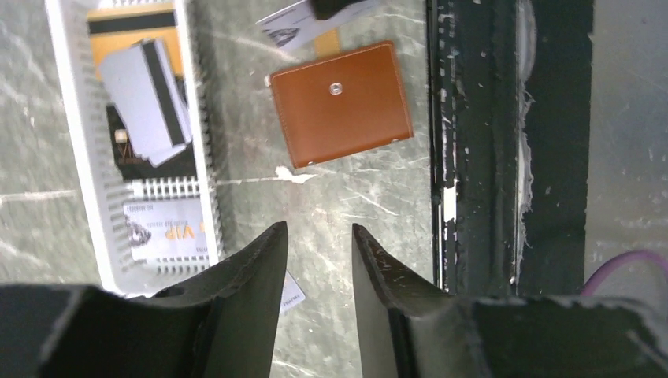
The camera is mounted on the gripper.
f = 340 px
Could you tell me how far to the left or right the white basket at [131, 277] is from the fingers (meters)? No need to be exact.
left: 0.18 meters

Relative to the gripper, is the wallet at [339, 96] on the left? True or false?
false

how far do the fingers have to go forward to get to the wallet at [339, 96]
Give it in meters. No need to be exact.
about 0.15 meters

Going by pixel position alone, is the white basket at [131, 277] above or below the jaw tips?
below

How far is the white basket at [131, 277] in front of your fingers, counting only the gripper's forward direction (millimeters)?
about 51 millimeters

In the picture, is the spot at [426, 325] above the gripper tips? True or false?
false

